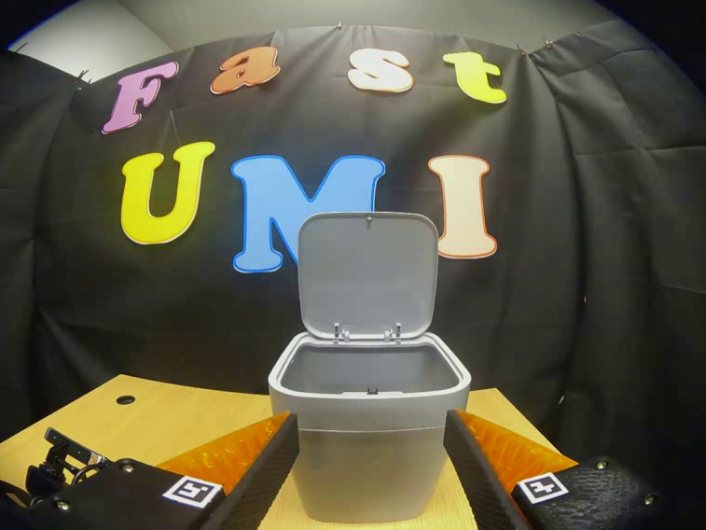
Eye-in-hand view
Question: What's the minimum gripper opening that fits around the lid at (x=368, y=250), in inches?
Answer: 7.7in.

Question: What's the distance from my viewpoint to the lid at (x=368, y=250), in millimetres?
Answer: 401mm.

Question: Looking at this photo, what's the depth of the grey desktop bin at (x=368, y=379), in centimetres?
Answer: 45.1cm.

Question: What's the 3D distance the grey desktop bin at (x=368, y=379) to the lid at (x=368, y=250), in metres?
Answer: 0.226m.

